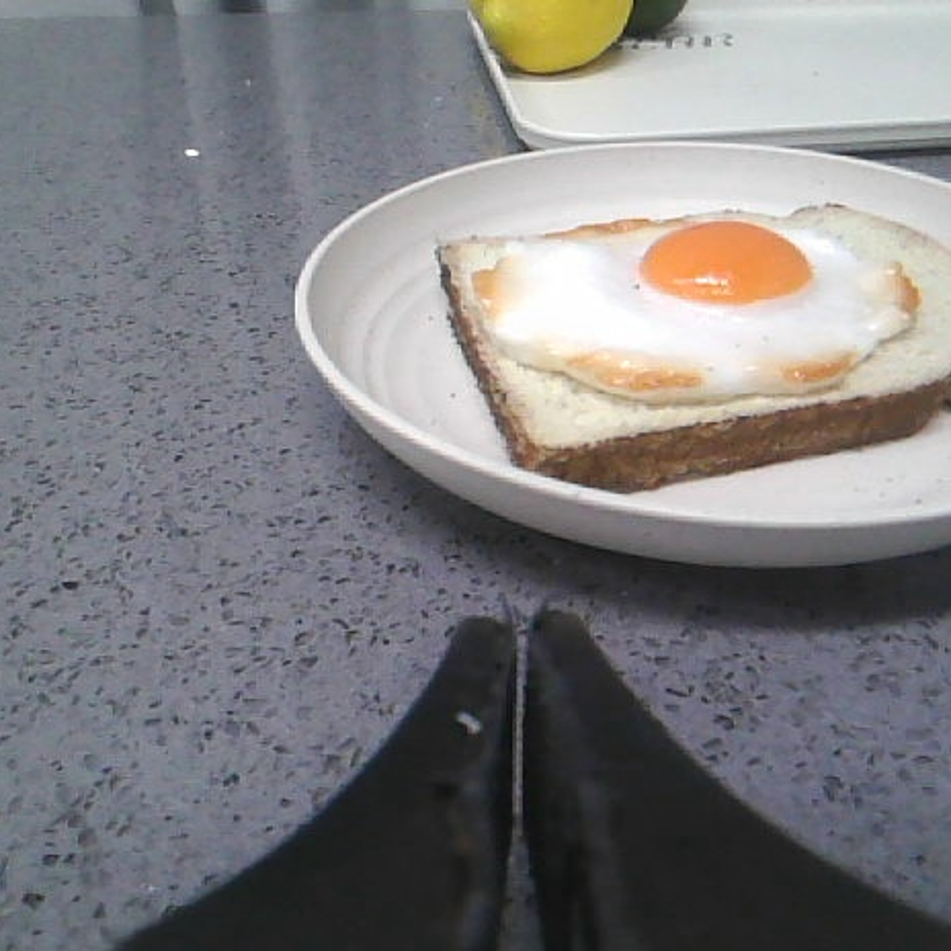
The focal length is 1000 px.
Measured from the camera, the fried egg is 9.4 in away.
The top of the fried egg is 1.2 in above the countertop.
